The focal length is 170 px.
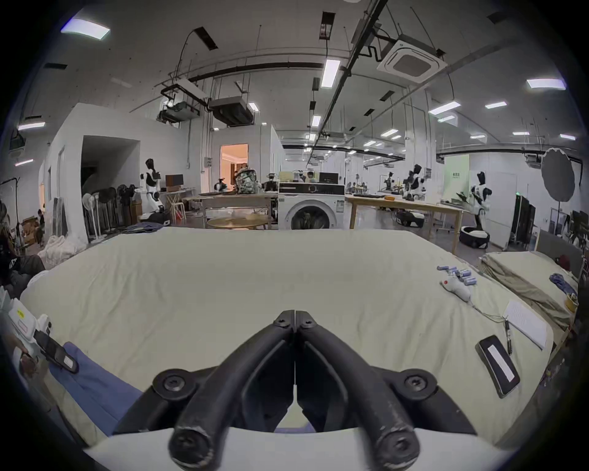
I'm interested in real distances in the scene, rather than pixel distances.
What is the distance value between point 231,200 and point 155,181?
2.87m

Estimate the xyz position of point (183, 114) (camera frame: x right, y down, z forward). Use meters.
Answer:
(-3.681, -4.023, 4.116)

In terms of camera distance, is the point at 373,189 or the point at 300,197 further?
the point at 373,189

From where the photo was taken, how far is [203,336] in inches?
11.10

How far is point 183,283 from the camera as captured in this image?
1.457ft

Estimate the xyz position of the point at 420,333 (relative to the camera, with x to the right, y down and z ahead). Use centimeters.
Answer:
(27.2, 21.1, 27.1)

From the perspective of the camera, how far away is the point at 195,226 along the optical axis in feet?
11.49

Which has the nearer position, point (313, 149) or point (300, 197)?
point (300, 197)

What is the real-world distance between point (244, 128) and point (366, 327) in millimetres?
7067

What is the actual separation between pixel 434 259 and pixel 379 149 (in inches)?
337.64

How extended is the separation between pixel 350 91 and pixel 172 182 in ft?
25.29

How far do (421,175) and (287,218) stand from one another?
13.477ft

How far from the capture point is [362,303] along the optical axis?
1.295ft

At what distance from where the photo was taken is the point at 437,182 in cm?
154.6

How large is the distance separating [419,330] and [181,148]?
7.17 metres

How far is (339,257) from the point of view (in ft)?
2.16

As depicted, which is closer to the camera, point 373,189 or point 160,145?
point 160,145

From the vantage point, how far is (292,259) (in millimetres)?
643

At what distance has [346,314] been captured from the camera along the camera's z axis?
0.36 m

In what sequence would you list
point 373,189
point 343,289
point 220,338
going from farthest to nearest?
1. point 373,189
2. point 343,289
3. point 220,338

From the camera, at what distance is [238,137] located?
570.7cm

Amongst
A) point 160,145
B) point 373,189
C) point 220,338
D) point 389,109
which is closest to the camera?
point 220,338

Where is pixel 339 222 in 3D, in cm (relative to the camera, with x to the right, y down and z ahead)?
(41.3, -11.7, 155.4)
